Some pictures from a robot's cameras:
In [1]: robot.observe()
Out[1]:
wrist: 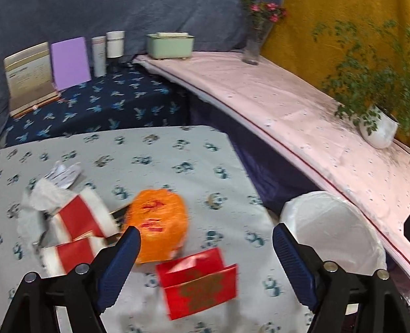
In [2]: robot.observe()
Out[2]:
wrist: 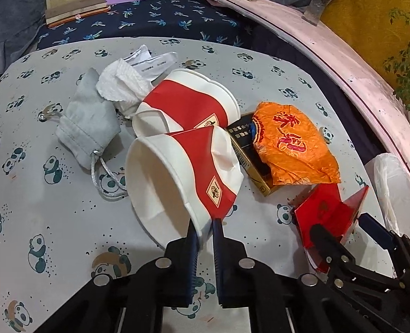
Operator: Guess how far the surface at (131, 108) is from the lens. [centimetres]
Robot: around 19.1 centimeters
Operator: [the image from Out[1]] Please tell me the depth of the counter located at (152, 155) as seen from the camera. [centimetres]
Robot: around 39.3 centimeters
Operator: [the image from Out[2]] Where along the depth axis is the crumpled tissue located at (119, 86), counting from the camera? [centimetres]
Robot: around 17.7 centimeters
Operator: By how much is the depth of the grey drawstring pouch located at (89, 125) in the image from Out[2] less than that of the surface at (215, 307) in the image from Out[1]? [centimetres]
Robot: 5.2 centimeters
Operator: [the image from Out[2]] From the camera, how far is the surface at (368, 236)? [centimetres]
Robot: around 18.9 centimeters
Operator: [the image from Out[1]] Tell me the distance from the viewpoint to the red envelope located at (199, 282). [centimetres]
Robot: around 19.3 centimeters
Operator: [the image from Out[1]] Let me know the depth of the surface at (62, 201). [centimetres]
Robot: around 25.8 centimeters
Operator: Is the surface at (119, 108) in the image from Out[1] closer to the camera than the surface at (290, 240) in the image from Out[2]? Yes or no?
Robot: no
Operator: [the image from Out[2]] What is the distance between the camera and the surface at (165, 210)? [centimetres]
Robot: around 14.7 centimeters
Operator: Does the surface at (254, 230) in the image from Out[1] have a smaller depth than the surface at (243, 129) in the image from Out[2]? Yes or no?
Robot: no
